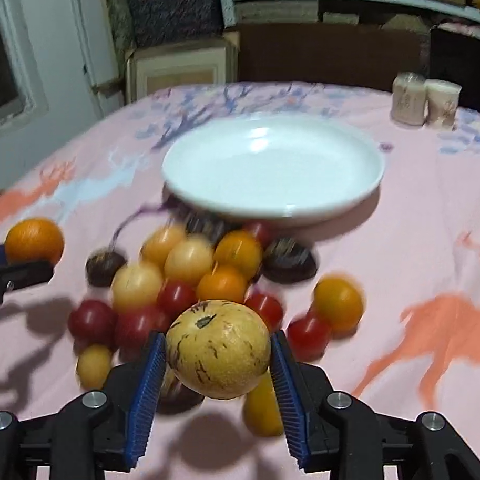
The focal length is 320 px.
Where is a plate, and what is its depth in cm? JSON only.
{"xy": [261, 165], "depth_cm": 39.1}
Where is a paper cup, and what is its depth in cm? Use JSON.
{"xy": [442, 94], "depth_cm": 41.1}
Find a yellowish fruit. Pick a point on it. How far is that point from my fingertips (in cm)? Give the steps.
Where the fingertips would meet: pixel (220, 347), depth ~ 12.9 cm
Yellowish fruit: pixel (217, 344), depth ~ 10.6 cm
Forward = object depth - fingertip depth = 10.6 - 12.9 = -2.3 cm
Right of the fingertips ~ -0.1 cm
Down from the fingertips ~ -0.8 cm
Straight-line distance = sqrt(forward**2 + right**2 + down**2) = sqrt((-2.3)**2 + (-0.1)**2 + (-0.8)**2) = 2.4 cm
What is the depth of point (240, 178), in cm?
37.3
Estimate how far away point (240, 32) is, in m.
1.242
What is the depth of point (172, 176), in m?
0.353
